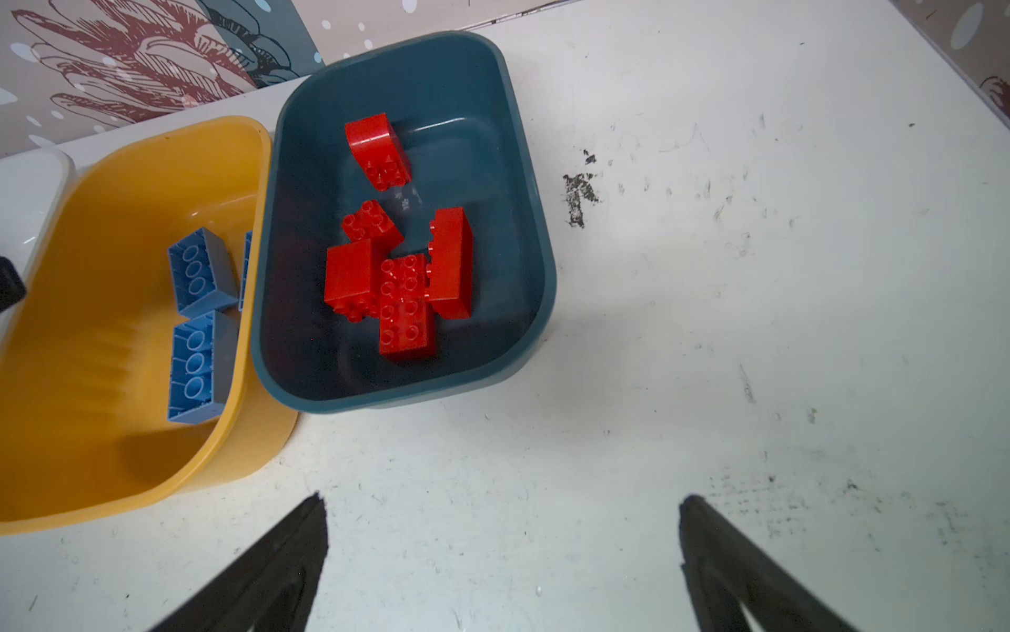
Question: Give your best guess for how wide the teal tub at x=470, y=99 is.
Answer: 16.6 centimeters

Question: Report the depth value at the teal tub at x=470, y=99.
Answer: The depth is 28.7 centimeters.

